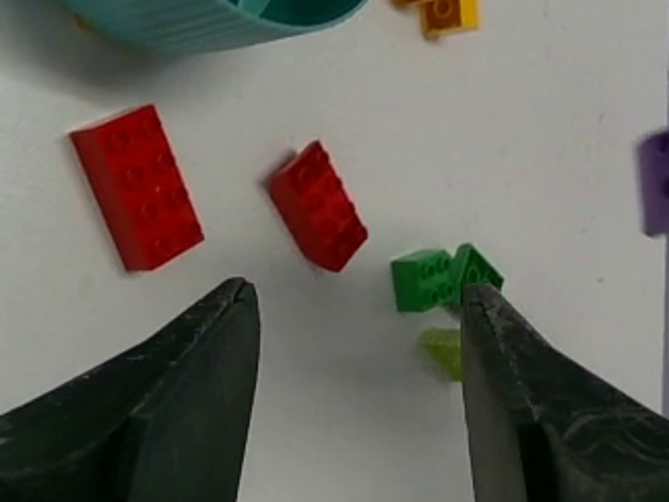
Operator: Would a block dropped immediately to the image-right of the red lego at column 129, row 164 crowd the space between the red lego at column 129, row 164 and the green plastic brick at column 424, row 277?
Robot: Yes
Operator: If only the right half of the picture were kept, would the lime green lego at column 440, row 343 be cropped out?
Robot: No
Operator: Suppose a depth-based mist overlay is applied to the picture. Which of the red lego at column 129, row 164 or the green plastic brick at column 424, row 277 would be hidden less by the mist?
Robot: The red lego
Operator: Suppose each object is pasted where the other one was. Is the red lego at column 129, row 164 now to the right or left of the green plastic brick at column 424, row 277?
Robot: Right
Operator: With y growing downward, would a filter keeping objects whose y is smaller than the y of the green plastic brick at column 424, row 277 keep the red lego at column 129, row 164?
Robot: Yes
